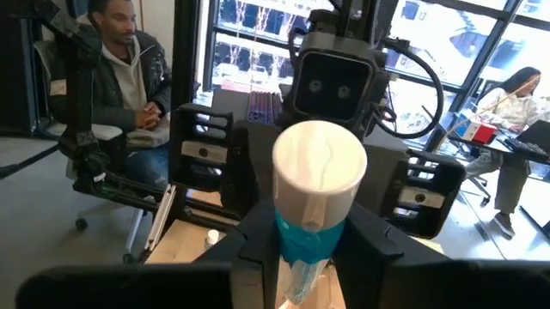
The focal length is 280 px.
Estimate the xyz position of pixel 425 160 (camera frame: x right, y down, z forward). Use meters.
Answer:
(0.088, 0.004, 0.168)

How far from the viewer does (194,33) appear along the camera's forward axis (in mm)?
505

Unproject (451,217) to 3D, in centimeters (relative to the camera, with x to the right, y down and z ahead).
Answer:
(161.0, 60.0, 259.9)

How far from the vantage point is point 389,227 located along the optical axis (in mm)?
74

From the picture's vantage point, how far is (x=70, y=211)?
5.572 ft

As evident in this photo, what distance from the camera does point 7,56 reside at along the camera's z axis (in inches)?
79.67

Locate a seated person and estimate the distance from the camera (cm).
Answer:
(129, 63), 135.5 cm

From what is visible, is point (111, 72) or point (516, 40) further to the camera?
point (516, 40)

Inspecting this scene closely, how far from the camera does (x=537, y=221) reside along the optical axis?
2.724 meters

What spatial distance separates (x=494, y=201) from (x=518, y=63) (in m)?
1.615

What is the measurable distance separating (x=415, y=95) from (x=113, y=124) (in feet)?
10.385

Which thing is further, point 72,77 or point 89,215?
point 89,215

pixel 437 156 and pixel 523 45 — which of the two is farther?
pixel 523 45

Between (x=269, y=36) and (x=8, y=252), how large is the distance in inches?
118.95

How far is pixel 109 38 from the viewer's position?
1.253m

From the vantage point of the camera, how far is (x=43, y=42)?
121.7 centimetres

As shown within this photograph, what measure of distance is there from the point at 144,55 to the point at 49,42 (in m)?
0.385

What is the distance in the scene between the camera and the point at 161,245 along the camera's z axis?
2.116 ft
